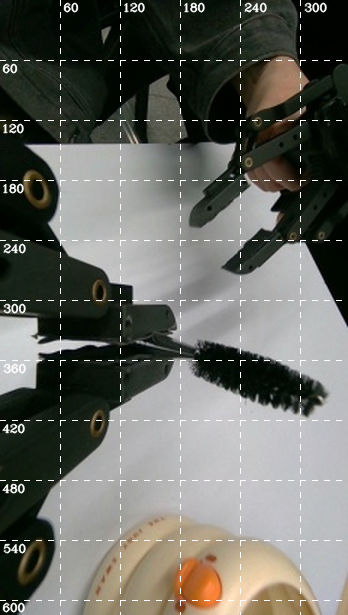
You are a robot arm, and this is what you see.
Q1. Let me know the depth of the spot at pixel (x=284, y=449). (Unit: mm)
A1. Roughly 326 mm.

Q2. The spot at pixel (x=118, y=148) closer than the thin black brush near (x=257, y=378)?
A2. Nope.

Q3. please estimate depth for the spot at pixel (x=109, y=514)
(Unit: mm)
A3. Looks like 203 mm.

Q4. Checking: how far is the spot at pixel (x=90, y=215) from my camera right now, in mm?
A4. 272 mm, roughly.

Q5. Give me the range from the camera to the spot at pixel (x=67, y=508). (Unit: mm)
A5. It's about 190 mm away.

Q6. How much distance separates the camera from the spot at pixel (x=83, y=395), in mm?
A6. Somewhere near 68 mm.

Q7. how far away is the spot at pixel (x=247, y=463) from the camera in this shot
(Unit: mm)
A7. Somewhere near 289 mm.

